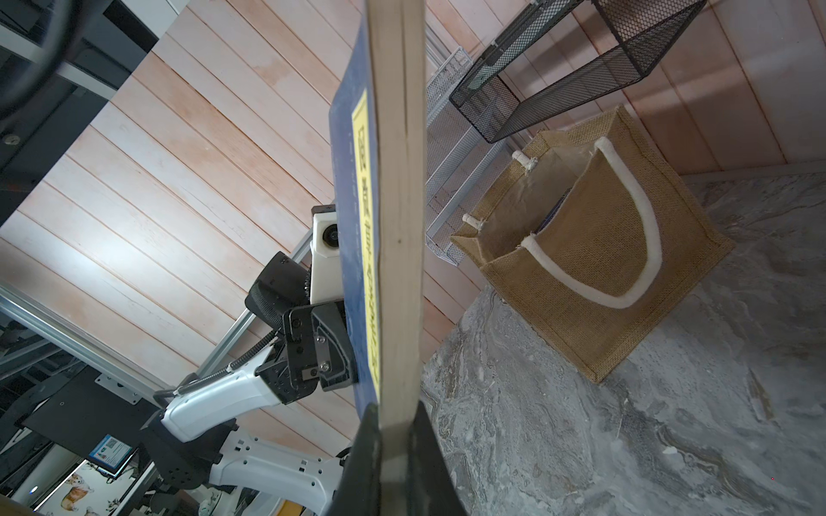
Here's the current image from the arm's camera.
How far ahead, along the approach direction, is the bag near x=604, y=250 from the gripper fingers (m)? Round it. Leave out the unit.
0.28
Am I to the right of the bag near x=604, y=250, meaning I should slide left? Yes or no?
No.
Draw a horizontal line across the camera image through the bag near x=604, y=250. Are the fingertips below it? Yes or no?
Yes.
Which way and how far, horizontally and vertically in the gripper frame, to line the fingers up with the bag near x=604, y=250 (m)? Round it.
right 0.27; down 0.07
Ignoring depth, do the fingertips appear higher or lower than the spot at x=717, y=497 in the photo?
Higher.
